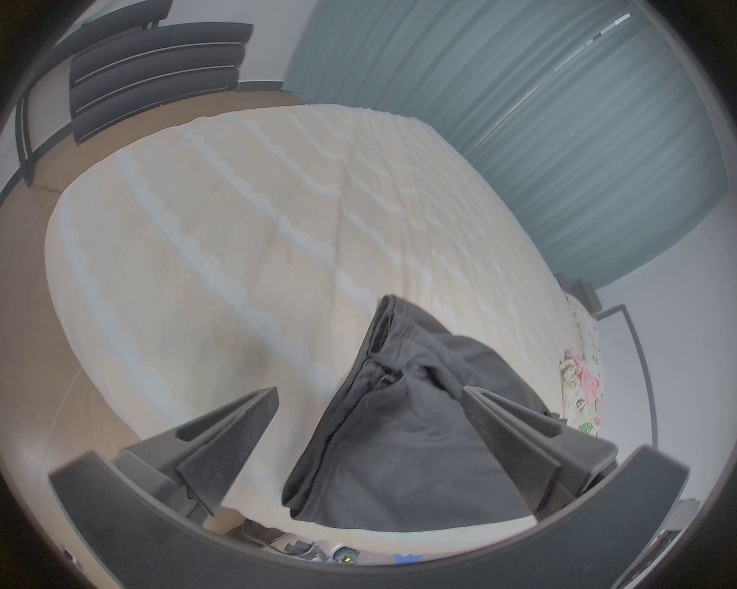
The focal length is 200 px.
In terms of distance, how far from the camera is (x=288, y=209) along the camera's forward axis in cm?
17.5

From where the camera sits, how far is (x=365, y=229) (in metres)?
0.219

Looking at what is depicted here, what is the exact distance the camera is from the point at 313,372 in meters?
0.130

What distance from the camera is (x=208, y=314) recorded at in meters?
0.107

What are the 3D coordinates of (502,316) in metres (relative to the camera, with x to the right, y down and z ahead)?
(0.244, 0.040, 0.317)

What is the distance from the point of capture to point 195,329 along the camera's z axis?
9.9 centimetres

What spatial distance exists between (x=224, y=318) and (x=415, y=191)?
348 millimetres

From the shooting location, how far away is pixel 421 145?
55.1 cm

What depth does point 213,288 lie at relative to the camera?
114 millimetres

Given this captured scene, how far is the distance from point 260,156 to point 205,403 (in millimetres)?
243

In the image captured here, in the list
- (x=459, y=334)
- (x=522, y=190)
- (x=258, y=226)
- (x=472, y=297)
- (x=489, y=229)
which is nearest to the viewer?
(x=258, y=226)

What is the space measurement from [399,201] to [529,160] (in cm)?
148.2

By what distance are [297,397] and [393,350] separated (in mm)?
84

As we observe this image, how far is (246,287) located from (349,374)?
0.098 m

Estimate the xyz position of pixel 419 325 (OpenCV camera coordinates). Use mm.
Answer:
(50, 30, 188)

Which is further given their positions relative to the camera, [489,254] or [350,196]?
[489,254]

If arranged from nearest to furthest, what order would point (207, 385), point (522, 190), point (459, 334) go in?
point (207, 385) < point (459, 334) < point (522, 190)

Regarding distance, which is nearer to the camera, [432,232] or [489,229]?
[432,232]

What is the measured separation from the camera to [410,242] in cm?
25.1

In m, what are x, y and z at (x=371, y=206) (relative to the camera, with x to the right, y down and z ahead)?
(0.006, -0.115, 0.248)

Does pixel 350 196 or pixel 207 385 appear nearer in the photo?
pixel 207 385

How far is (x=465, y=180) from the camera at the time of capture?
0.629 meters

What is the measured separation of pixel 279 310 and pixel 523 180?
1719 millimetres
